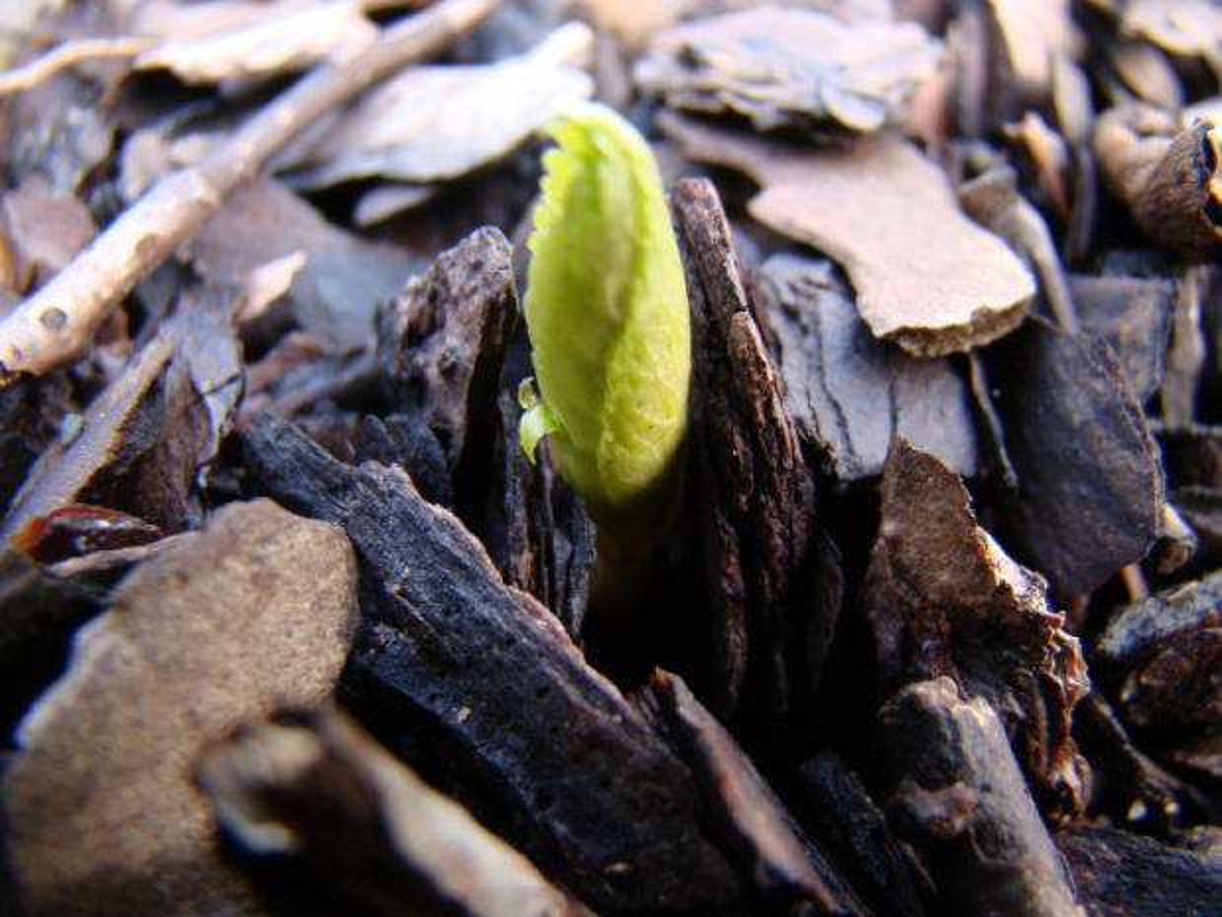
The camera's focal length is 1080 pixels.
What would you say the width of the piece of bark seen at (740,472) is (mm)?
About 8mm.
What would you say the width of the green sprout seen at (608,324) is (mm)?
About 10mm.
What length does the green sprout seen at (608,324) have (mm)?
About 28mm.
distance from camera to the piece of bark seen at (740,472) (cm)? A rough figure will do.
About 8cm.
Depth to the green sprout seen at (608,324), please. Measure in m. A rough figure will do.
About 0.07m.
